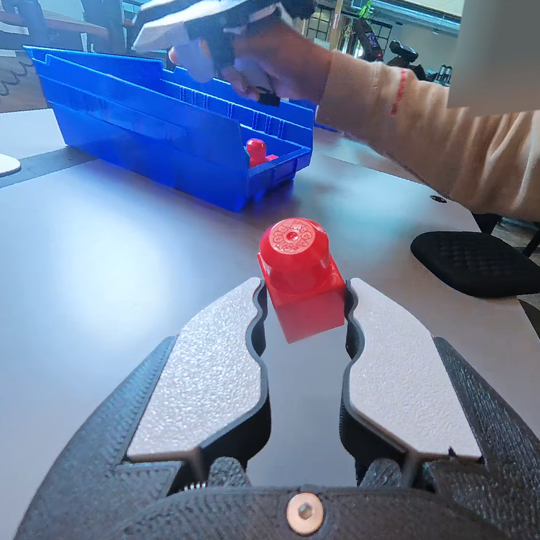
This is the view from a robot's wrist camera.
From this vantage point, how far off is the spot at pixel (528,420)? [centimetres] 19.4 cm
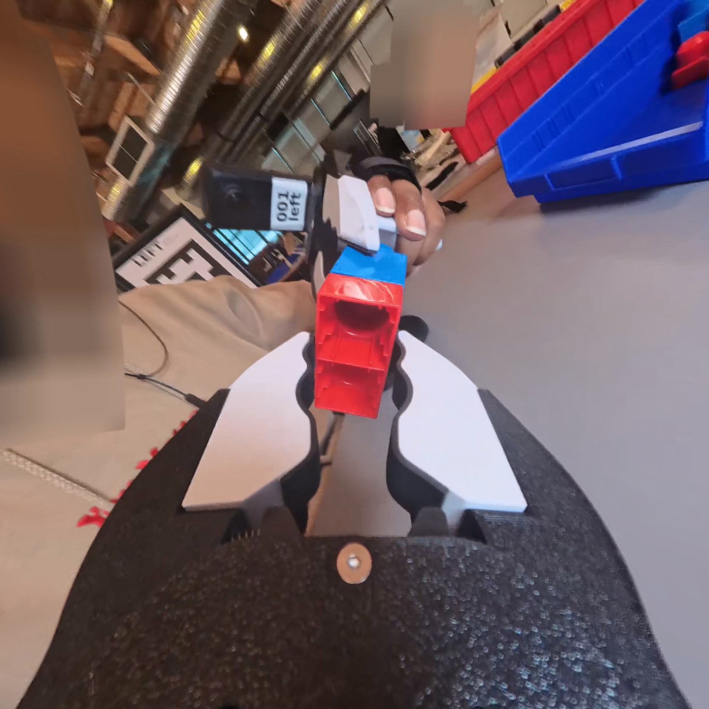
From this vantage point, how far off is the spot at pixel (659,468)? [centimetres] 14.2 cm
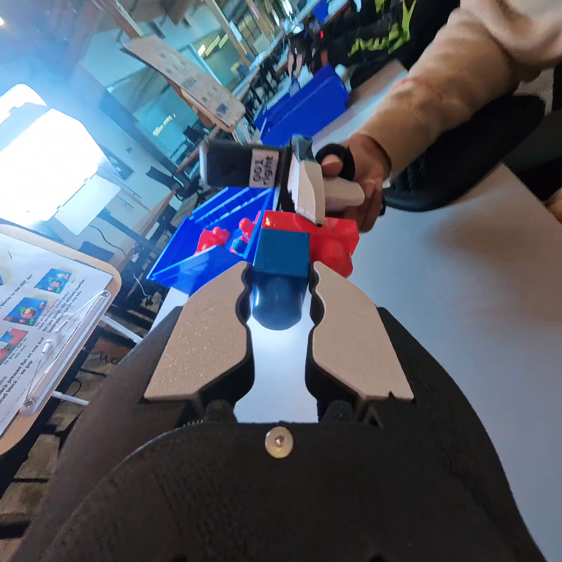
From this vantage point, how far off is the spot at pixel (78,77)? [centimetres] 430.8 cm
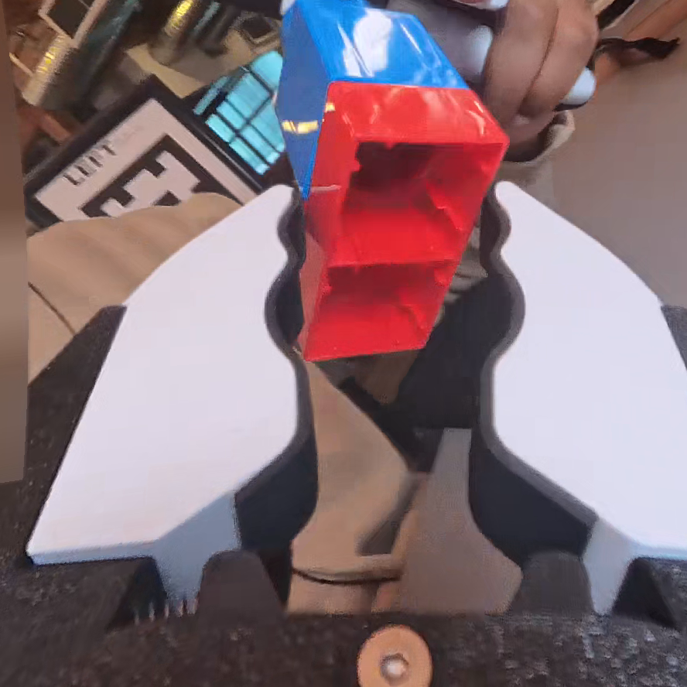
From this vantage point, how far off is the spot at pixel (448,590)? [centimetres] 30.0 cm
